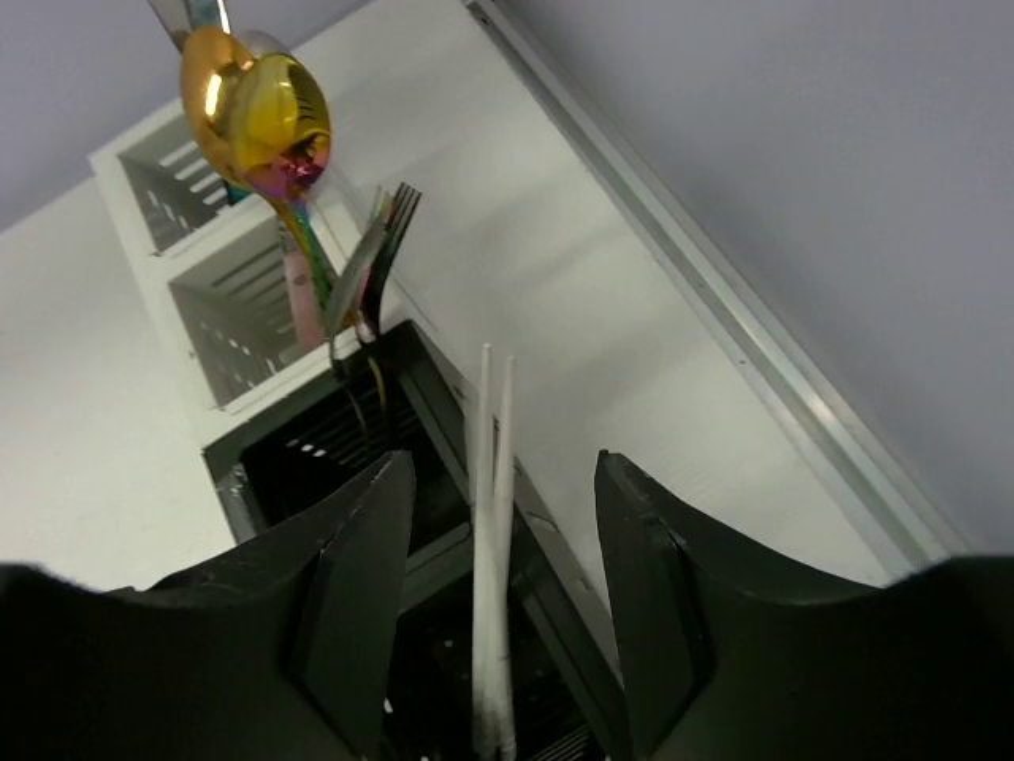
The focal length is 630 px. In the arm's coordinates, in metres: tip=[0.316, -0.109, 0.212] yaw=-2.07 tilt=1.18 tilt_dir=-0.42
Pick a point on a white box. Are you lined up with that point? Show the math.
White box: at (176, 191)
Spot straight below the gripper: (583, 532)
Error right in the image ~ -0.217 m
Error up in the image ~ 0.188 m
Image right, in the arm's axes = (cos(yaw), sin(yaw)) = (cos(-2.07), sin(-2.07)) = (-0.479, -0.878)
Image up, in the arm's axes = (-sin(yaw), cos(yaw)) = (0.878, -0.479)
Move = error right * image right + error up * image up = -0.217 * (-0.479, -0.878) + 0.188 * (0.878, -0.479) = (0.269, 0.100) m
Goal = tip + move = (0.316, -0.109) + (0.269, 0.100) = (0.585, -0.009) m
Distance to move = sqrt(0.269**2 + 0.100**2) = 0.287 m
Lined up (within 0.02 m)? 0.287 >= 0.02, so no
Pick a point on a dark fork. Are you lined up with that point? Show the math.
Dark fork: at (384, 268)
Spot straight below the gripper: (583, 532)
Error right in the image ~ -0.053 m
Error up in the image ~ 0.082 m
Image right, in the arm's axes = (cos(yaw), sin(yaw)) = (cos(-2.07), sin(-2.07)) = (-0.479, -0.878)
Image up, in the arm's axes = (-sin(yaw), cos(yaw)) = (0.878, -0.479)
Move = error right * image right + error up * image up = -0.053 * (-0.479, -0.878) + 0.082 * (0.878, -0.479) = (0.097, 0.007) m
Goal = tip + move = (0.316, -0.109) + (0.097, 0.007) = (0.413, -0.102) m
Distance to move = sqrt(0.097**2 + 0.007**2) = 0.097 m
Lined up (within 0.02 m)? 0.097 >= 0.02, so no
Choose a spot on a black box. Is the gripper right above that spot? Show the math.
Black box: at (254, 478)
Spot straight below the gripper: (583, 532)
Error right in the image ~ -0.124 m
Error up in the image ~ 0.015 m
Image right, in the arm's axes = (cos(yaw), sin(yaw)) = (cos(-2.07), sin(-2.07)) = (-0.479, -0.878)
Image up, in the arm's axes = (-sin(yaw), cos(yaw)) = (0.878, -0.479)
Move = error right * image right + error up * image up = -0.124 * (-0.479, -0.878) + 0.015 * (0.878, -0.479) = (0.073, 0.102) m
Goal = tip + move = (0.316, -0.109) + (0.073, 0.102) = (0.389, -0.007) m
Distance to move = sqrt(0.073**2 + 0.102**2) = 0.125 m
Lined up (within 0.02 m)? 0.125 >= 0.02, so no
